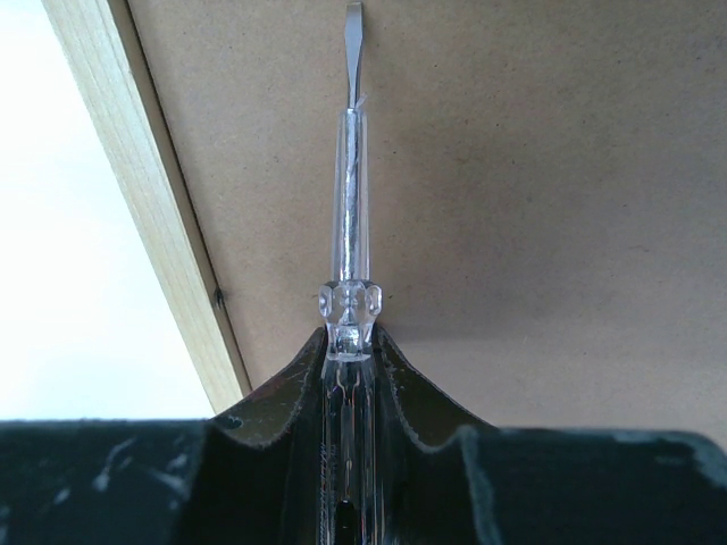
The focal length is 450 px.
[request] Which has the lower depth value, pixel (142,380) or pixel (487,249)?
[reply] pixel (487,249)
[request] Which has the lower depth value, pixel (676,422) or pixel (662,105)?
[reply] pixel (662,105)
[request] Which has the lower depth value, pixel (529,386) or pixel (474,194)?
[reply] pixel (474,194)
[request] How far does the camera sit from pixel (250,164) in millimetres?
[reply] 118
